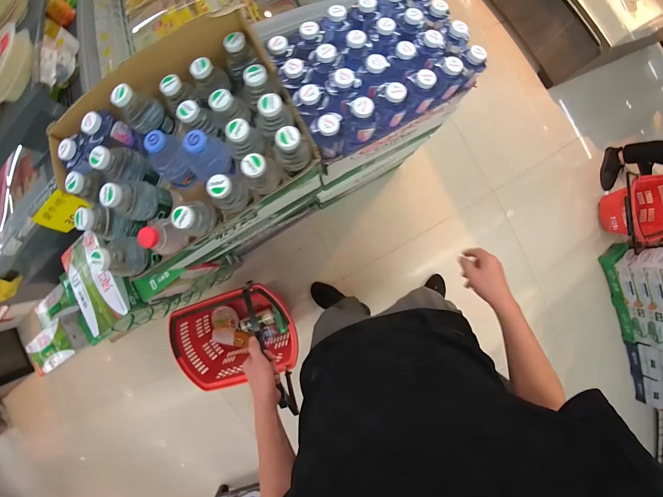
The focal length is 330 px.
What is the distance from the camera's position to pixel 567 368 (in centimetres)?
142.6

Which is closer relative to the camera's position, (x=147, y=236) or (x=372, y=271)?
(x=147, y=236)

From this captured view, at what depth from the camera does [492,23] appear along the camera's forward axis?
1.383m

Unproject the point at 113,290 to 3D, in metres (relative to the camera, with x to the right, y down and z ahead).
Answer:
(-0.603, 0.123, 0.763)

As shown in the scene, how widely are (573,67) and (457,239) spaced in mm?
1054

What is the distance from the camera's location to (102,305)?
2.532 feet

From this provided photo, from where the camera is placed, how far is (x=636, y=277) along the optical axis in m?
1.116

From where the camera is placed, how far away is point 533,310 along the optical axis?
1.388m

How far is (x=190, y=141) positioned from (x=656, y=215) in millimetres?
2146

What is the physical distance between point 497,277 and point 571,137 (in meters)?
1.478

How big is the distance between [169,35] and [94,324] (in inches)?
31.75

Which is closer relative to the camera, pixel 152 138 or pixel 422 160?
pixel 152 138

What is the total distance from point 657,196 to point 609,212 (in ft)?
1.300

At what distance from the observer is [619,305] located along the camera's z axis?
1315 mm

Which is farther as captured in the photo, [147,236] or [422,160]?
[422,160]

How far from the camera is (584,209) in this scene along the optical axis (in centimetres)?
138.3

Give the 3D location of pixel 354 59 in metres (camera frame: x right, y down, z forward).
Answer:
(0.035, -0.339, 0.527)

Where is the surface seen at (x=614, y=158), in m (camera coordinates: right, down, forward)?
(1.575, -0.486, 1.297)

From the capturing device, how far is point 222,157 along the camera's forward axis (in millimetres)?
533

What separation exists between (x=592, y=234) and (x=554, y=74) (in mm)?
890

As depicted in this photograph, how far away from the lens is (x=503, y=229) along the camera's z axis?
4.582ft
